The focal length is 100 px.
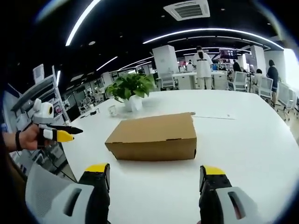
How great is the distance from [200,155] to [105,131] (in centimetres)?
56.0

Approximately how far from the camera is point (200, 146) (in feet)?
1.035

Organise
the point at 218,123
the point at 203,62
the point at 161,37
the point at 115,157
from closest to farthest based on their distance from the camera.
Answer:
the point at 115,157
the point at 218,123
the point at 203,62
the point at 161,37

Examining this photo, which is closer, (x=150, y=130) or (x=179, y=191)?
(x=179, y=191)

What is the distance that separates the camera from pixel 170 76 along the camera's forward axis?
311.7 centimetres

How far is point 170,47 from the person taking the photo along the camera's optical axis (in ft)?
15.126

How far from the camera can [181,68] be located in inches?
205.35

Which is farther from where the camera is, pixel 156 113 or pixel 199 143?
pixel 156 113

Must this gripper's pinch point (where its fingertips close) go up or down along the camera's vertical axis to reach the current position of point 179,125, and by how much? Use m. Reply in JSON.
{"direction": "up", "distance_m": 0.039}

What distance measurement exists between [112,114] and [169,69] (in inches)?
209.23

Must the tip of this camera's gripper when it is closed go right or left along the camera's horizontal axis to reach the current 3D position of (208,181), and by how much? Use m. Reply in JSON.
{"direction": "right", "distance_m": 0.036}

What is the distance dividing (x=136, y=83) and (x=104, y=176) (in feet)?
2.295

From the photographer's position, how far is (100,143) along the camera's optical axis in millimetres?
470

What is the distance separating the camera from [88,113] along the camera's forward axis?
1.235 metres

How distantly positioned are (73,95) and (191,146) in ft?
22.187

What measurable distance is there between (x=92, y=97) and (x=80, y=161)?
5737 millimetres

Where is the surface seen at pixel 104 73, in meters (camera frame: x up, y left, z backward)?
(3.174, 3.373, -5.562)

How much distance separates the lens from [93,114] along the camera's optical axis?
3.547 ft

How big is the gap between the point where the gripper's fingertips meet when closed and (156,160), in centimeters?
19.7

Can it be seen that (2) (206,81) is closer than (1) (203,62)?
No

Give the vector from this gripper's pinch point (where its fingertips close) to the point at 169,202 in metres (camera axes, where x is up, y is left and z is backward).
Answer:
(-0.143, -0.025, -0.049)

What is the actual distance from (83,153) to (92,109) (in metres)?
1.176

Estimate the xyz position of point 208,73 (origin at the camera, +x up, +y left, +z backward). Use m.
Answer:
(1.305, -1.482, -2.187)

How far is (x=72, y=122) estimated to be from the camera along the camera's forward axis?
108.7 centimetres

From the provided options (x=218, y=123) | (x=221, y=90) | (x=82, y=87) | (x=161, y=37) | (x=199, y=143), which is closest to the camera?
(x=199, y=143)

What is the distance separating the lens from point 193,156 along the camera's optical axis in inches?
10.70

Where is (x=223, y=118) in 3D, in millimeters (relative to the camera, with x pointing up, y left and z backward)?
(9, -353, -416)
